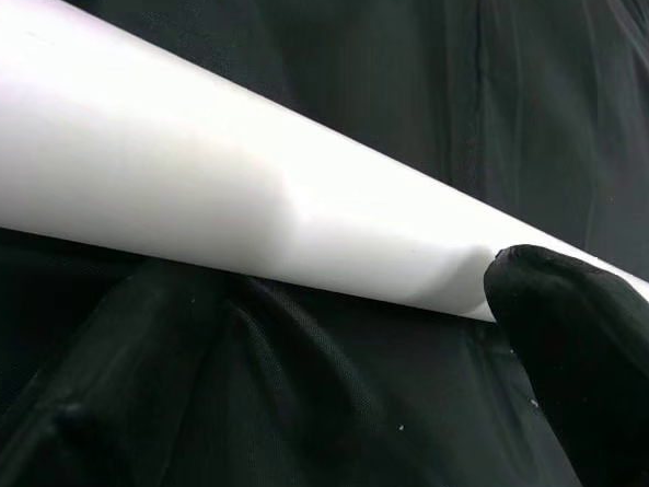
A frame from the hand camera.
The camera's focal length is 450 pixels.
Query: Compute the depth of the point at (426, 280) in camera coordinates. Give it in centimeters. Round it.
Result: 10 cm
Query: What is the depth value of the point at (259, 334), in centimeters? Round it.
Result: 10 cm
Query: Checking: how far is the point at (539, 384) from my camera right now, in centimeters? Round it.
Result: 8 cm
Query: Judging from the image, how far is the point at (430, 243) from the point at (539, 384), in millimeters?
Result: 34 mm
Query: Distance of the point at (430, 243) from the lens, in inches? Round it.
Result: 4 in
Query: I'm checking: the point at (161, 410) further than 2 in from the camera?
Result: yes
